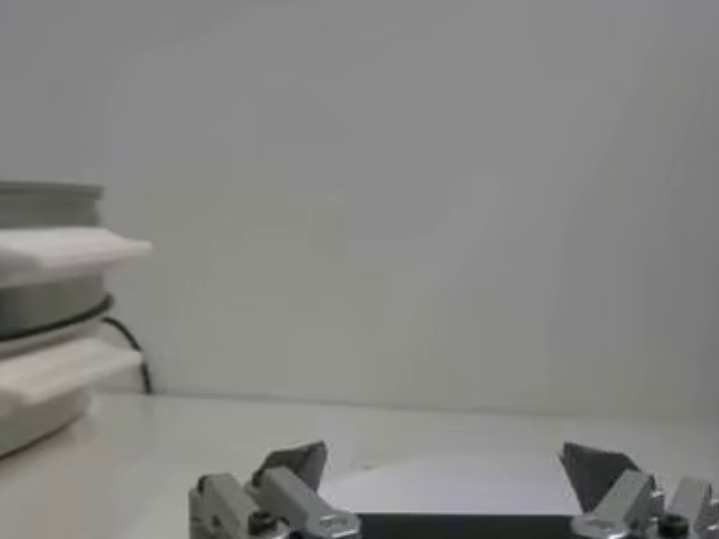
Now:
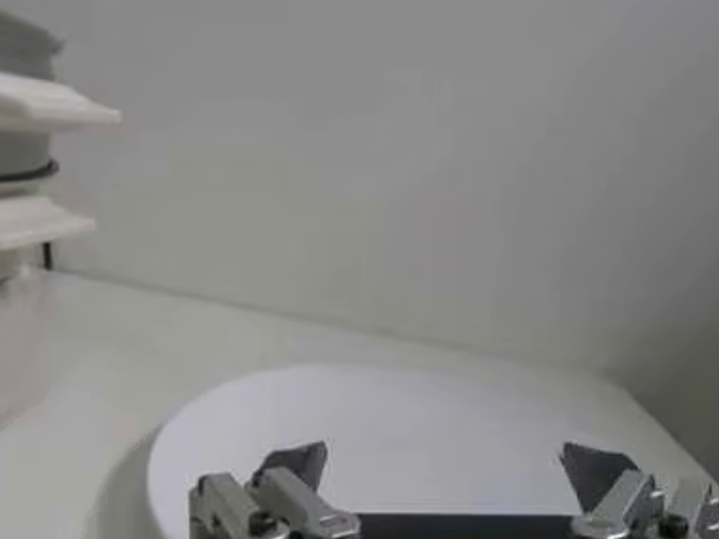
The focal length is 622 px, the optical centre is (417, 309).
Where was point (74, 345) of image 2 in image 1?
[161, 470]
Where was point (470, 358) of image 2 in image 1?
[574, 429]
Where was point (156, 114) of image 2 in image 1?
[224, 230]
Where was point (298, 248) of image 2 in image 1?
[376, 338]
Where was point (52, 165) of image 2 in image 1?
[108, 301]
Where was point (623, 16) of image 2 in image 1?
[679, 36]
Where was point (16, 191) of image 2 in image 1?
[62, 338]
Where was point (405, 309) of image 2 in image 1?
[496, 384]
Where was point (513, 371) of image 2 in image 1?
[626, 438]
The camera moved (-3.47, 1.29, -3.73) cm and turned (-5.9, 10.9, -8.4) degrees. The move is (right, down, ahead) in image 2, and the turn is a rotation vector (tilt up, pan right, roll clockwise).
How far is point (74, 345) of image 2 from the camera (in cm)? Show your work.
Match in image 1: (161, 470)
Lens distortion: small
Corrected for the turn = (161, 470) rotated by (5.9, -10.9, 8.4) degrees = (-3, 365)
Disparity in x = -3 - 74 = -77 px
Pixels from centre = -3 - 417 = -420 px
Depth = (focal length * move right - pixels from centre * move ahead) / disparity = (622 * (-3.47) - (-420) * (-3.73)) / (-77) = (-2158.34 - 1566.6) / (-77) = -3724.94 / (-77) = 48.4 cm
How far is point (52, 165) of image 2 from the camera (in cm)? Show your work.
Match in image 1: (108, 301)
Lens distortion: small
Corrected for the turn = (108, 301) rotated by (5.9, -10.9, 8.4) degrees = (-51, 171)
Disparity in x = -51 - 52 = -103 px
Pixels from centre = -51 - 417 = -468 px
Depth = (focal length * move right - pixels from centre * move ahead) / disparity = (622 * (-3.47) - (-468) * (-3.73)) / (-103) = (-2158.34 - 1745.64) / (-103) = -3903.98 / (-103) = 37.9 cm
